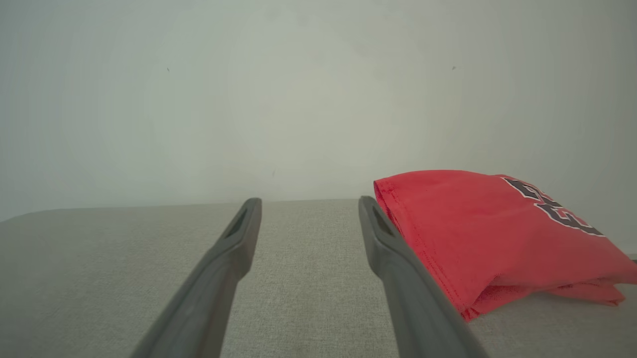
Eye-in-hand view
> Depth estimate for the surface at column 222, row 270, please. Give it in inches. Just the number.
2.9
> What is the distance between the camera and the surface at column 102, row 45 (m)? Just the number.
0.494
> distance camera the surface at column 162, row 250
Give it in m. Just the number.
0.316
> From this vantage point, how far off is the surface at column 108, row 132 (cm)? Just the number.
56.9
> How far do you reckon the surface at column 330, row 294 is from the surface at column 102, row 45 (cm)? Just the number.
67.5
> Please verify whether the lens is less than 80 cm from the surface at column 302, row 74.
Yes
